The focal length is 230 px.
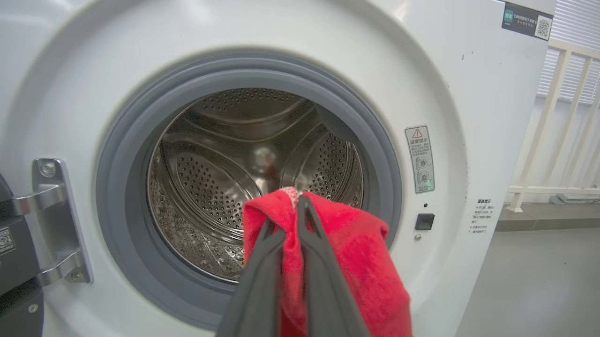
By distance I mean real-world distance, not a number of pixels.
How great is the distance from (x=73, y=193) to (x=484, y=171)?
0.433 meters

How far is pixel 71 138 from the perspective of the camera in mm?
200

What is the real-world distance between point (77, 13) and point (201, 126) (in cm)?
38.7

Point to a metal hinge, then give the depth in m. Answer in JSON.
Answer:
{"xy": [51, 220], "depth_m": 0.206}

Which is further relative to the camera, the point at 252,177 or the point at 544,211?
the point at 544,211

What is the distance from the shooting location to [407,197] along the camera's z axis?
0.887 ft

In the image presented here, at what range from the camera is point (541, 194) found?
4.885 feet

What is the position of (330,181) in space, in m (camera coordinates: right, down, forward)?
(0.080, 0.003, 0.613)

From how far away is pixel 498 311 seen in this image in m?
0.736

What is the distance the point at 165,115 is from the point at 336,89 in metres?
0.162

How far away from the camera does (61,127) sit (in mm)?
196

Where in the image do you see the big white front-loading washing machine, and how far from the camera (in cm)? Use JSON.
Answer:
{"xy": [468, 117], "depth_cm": 23.2}

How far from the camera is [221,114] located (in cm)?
53.1

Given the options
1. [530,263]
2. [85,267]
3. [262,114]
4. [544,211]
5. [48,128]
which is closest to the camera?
[48,128]

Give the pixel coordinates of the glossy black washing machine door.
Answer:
(14,262)

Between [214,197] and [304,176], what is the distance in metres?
0.249

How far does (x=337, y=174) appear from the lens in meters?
0.606

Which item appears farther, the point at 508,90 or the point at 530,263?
the point at 530,263

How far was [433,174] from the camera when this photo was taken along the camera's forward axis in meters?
0.265

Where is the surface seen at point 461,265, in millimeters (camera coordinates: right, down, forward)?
(208, 110, 290)
